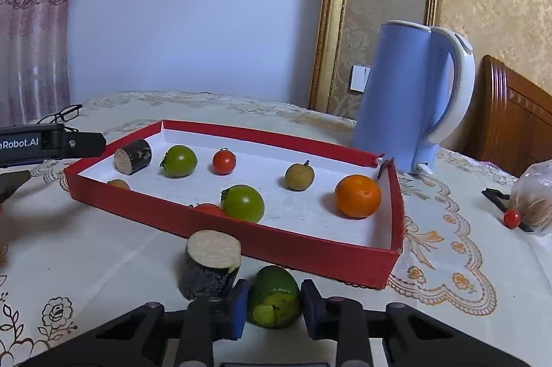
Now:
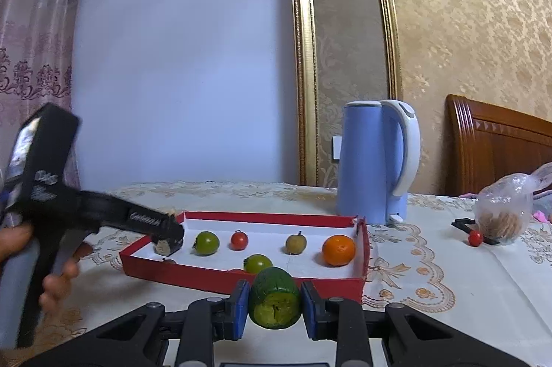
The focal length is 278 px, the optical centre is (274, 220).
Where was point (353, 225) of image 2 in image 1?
[375, 166]
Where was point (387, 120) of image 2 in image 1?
[435, 51]
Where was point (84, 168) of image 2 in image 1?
[75, 76]
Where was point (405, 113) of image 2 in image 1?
[462, 47]
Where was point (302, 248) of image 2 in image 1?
[308, 183]
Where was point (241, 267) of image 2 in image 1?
[218, 202]
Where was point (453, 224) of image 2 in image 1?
[483, 192]
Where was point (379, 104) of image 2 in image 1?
[428, 29]
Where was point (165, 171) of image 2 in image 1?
[161, 80]
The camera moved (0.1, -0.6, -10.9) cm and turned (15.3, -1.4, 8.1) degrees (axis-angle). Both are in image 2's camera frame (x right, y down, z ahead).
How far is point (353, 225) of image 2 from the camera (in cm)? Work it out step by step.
Match in image 1: (375, 166)
Lens distortion: too large to triangulate
Estimated depth ≈ 43.8 cm
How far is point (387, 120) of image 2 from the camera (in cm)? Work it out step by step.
Match in image 1: (435, 51)
Lens distortion: too large to triangulate
Estimated depth ≈ 44.8 cm
